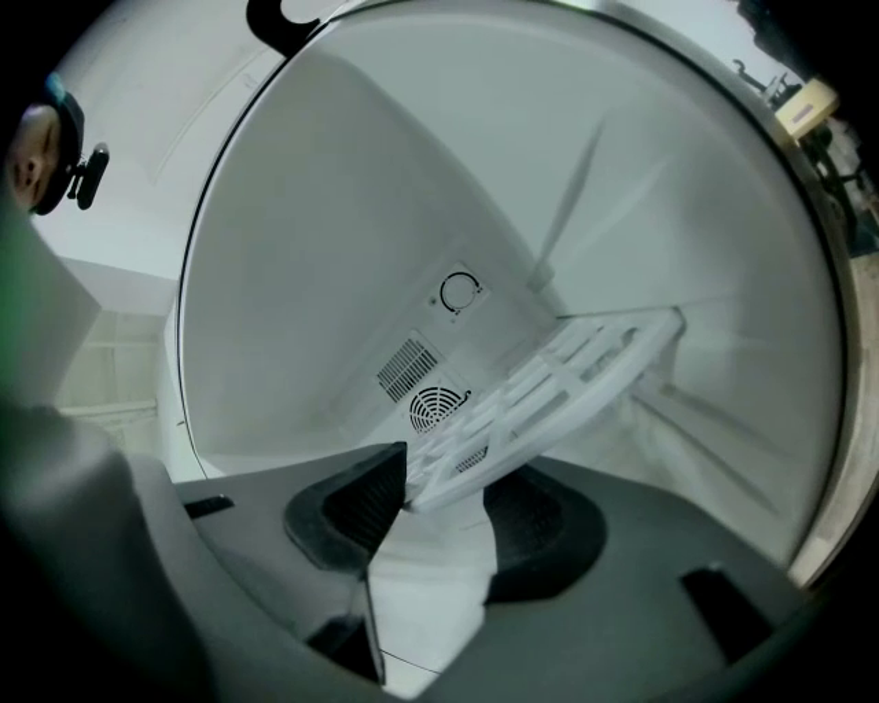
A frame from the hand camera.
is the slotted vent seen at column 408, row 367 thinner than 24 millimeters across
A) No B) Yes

A) No

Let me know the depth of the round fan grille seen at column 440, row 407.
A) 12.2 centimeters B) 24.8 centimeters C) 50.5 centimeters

B) 24.8 centimeters

